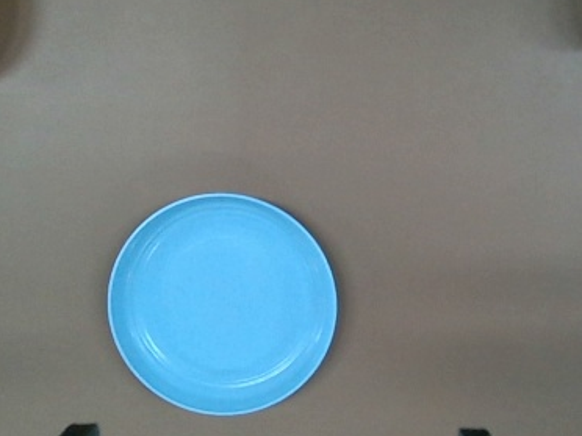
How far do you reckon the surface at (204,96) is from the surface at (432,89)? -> 19.8 centimeters
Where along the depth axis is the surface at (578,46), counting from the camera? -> 51.3 centimeters
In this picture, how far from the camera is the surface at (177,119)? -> 53.4 centimeters
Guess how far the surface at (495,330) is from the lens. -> 54.4 centimeters
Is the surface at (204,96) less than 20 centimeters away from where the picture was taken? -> no
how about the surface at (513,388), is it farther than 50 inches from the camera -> no
